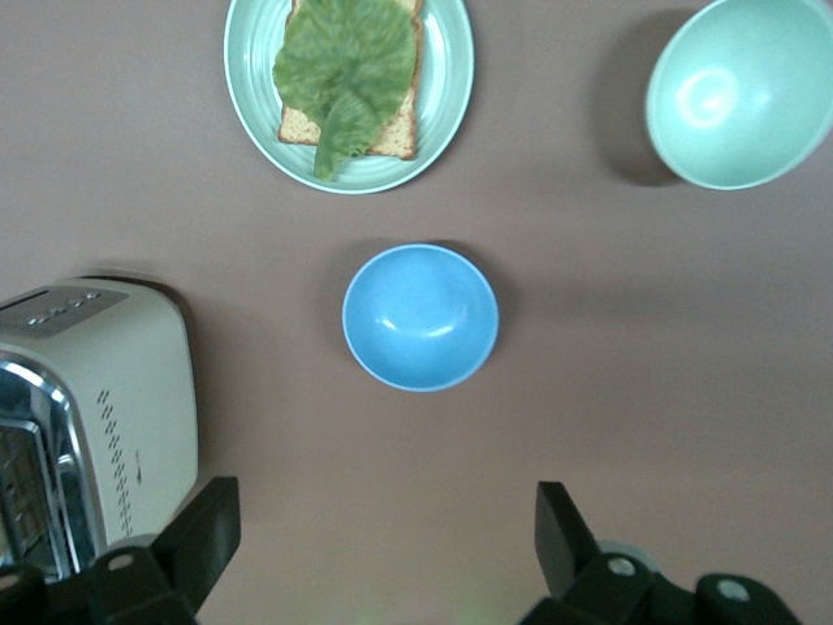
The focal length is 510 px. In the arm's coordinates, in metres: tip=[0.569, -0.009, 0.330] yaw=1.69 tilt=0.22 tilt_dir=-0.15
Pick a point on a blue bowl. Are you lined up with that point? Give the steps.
Blue bowl: at (421, 306)
Going straight down, the gripper lands at: (429, 282)
Error right in the image ≈ -0.008 m
Error up in the image ≈ -0.024 m
Image right, in the arm's axes = (cos(yaw), sin(yaw)) = (cos(1.69), sin(1.69)) = (-0.119, 0.993)
Image up, in the arm's axes = (-sin(yaw), cos(yaw)) = (-0.993, -0.119)
Move = error right · image right + error up · image up = -0.008 · (-0.119, 0.993) + (-0.024) · (-0.993, -0.119) = (0.025, -0.005) m
Goal = tip + move = (0.569, -0.009) + (0.025, -0.005) = (0.594, -0.014) m
Length of the move = √(0.025² + (-0.005)²) = 0.025 m
Lined up (within 0.02 m)? 0.025 ≥ 0.02, so no
